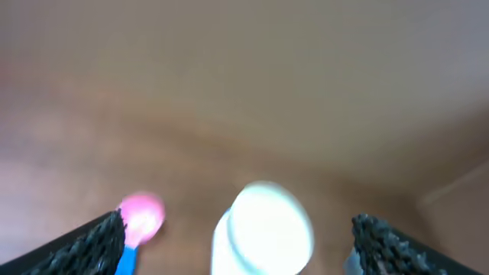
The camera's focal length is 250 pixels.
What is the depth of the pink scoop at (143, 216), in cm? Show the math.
Physical size ≈ 9.0 cm
Edges: (139, 192), (147, 240)
Apparent size = √((147 - 139)² + (240 - 192)²) = 49 px
Distance from the camera = focal length × physical size / apparent size = 250 × 9.0 / 49 = 45.9 cm
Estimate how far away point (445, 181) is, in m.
0.942
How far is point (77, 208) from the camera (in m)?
0.402
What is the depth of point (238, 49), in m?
0.562
